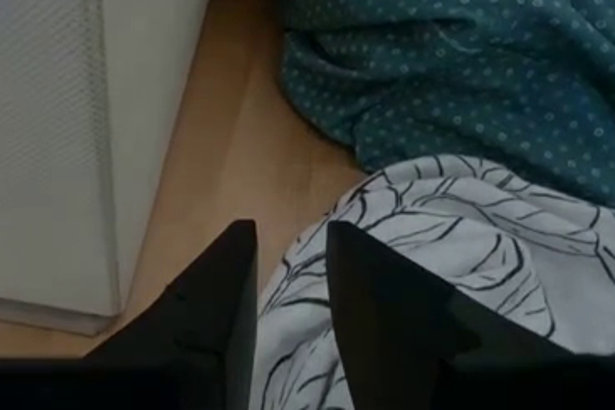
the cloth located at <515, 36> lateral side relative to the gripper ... Right
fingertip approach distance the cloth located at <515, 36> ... 11.9 centimetres
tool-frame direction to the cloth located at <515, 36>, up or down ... Up
